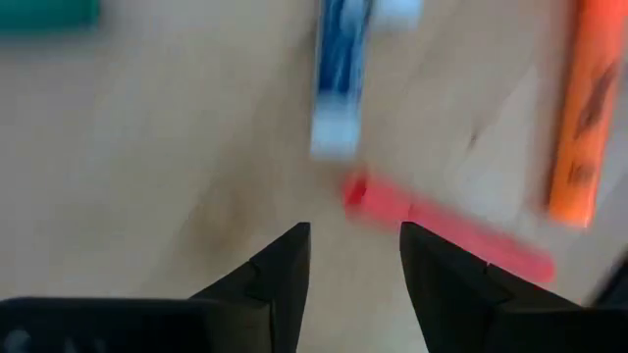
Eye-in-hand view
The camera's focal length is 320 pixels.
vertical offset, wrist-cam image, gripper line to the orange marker up 44 mm
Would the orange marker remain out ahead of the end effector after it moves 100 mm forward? no
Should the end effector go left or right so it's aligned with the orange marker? right
